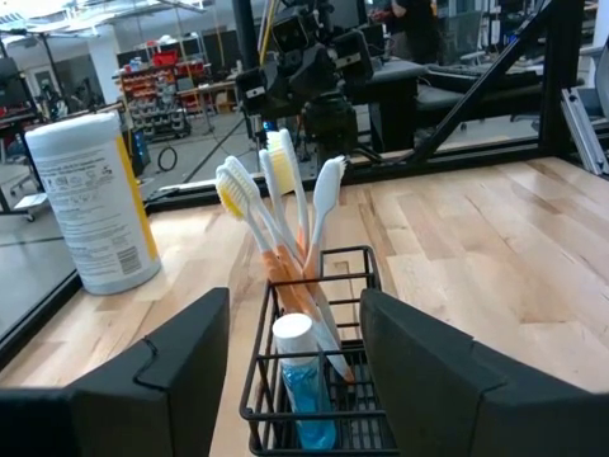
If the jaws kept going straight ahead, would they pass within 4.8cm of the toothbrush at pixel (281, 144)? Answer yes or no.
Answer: yes
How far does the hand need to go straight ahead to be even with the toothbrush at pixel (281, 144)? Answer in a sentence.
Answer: Along where the gripper points, the separation between its tips and the toothbrush at pixel (281, 144) is 6.3in.
